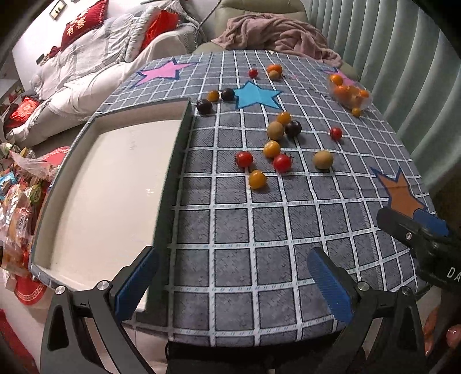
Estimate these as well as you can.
Q: If the blue star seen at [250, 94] and the small glossy yellow-orange tomato seen at [256, 179] were lined up directly in front of the lens without changing how far each is from it, which would be at least partly hidden, the blue star or the small glossy yellow-orange tomato seen at [256, 179]?
A) the small glossy yellow-orange tomato
B) the blue star
A: B) the blue star
Q: Should a rope on the orange fruit seen at [335, 78] be pulled leftwards to centre it in the frame?
A) no
B) yes
A: B) yes
Q: Suppose someone mistakenly exchanged the positions of the blue star and the orange fruit seen at [335, 78]. Would the blue star end up on the left or right of the orange fruit seen at [335, 78] from this camera's view?
A) right
B) left
A: A) right
